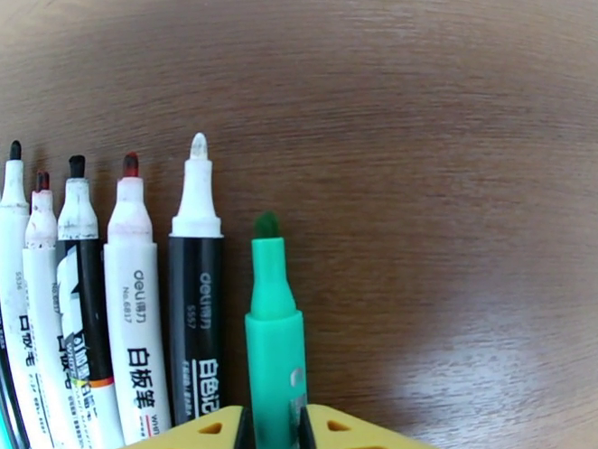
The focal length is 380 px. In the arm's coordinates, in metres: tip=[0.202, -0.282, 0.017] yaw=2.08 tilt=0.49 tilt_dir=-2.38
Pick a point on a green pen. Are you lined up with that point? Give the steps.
Green pen: pixel (274, 340)
Going straight down, the gripper lands at: (287, 416)
Error right in the image ~ -0.002 m
Error up in the image ~ 0.023 m
Image right, in the arm's axes = (cos(yaw), sin(yaw)) = (cos(2.08), sin(2.08)) = (-0.487, 0.873)
Image up, in the arm's axes = (-sin(yaw), cos(yaw)) = (-0.873, -0.487)
Move = error right * image right + error up * image up = -0.002 * (-0.487, 0.873) + 0.023 * (-0.873, -0.487) = (-0.019, -0.013) m
Goal = tip + move = (0.202, -0.282) + (-0.019, -0.013) = (0.183, -0.295) m
Length of the move = sqrt((-0.019)**2 + (-0.013)**2) = 0.023 m
Lined up (within 0.02 m)? 0.023 >= 0.02, so no
